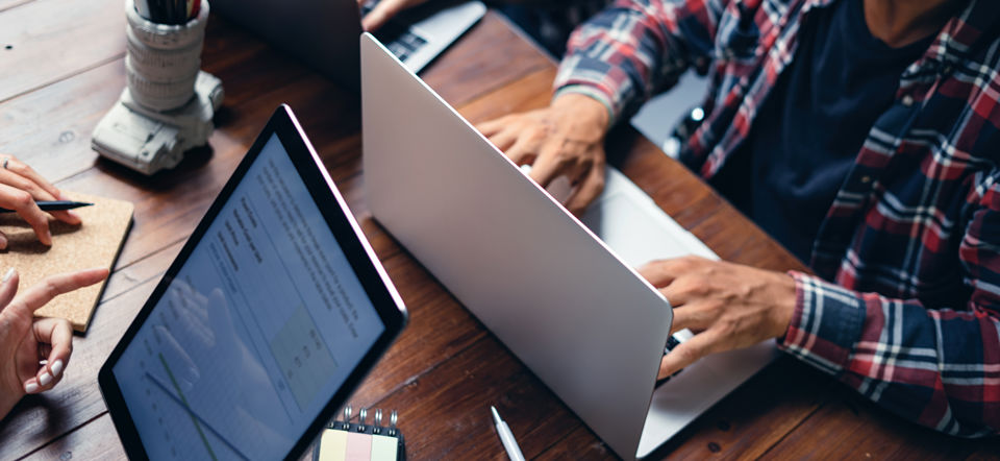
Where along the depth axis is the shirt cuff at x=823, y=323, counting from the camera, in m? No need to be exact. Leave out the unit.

1.09

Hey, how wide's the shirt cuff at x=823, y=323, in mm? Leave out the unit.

90

